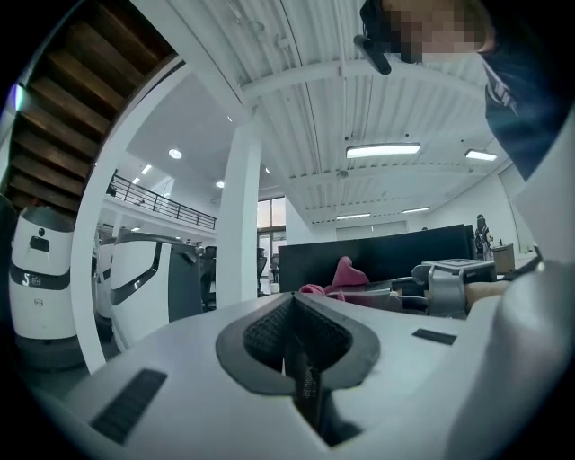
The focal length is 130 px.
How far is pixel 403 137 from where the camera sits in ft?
5.258

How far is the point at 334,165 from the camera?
2.492 meters

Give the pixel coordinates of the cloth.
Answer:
(339,278)

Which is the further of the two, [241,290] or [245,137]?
[245,137]

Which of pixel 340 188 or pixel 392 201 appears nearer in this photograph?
pixel 340 188

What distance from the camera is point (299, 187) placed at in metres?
2.948

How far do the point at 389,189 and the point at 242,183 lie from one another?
3.948 metres

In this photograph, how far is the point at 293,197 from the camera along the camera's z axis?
3239 millimetres

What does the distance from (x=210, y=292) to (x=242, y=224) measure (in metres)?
1.487

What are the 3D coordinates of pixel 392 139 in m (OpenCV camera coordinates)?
(1.680, -1.440, 1.710)

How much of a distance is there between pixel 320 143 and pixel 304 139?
275 millimetres

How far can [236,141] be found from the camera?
1.255 m

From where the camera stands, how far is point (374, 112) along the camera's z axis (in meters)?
1.319

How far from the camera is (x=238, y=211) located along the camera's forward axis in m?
1.011

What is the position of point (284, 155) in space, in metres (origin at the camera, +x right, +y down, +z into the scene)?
(-0.116, -1.236, 2.220)

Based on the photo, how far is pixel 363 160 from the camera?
2.294 m

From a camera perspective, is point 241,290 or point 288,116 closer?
point 241,290

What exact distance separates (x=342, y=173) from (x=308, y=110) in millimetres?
1140

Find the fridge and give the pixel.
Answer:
(377,256)
